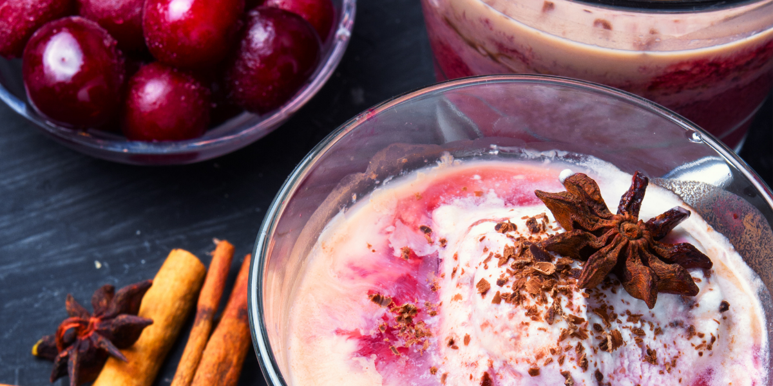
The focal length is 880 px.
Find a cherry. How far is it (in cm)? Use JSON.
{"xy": [73, 73], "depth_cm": 17.7}
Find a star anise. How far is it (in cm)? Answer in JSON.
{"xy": [622, 240], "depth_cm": 14.7}
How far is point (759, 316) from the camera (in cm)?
14.6
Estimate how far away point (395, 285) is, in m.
0.149
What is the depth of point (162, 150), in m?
0.187
